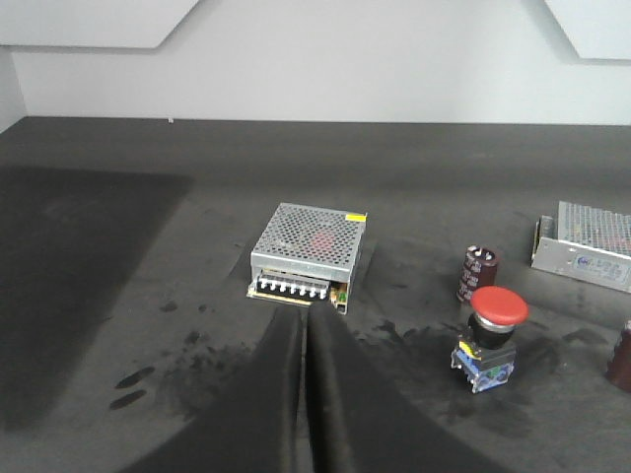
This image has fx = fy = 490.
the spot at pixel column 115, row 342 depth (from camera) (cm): 41.0
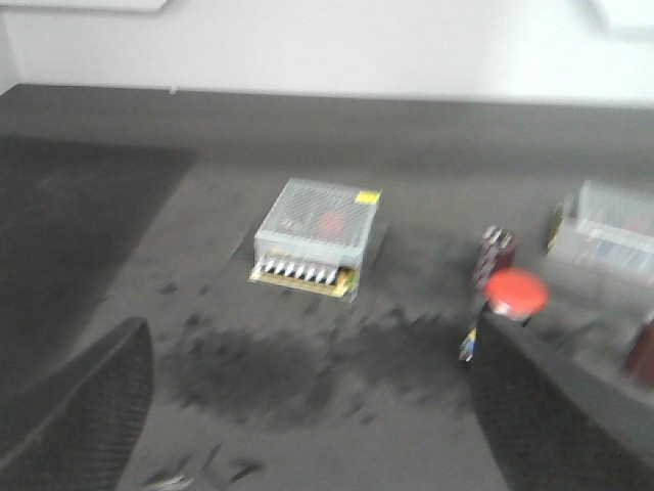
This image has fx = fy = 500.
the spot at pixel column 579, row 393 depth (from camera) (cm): 7.9
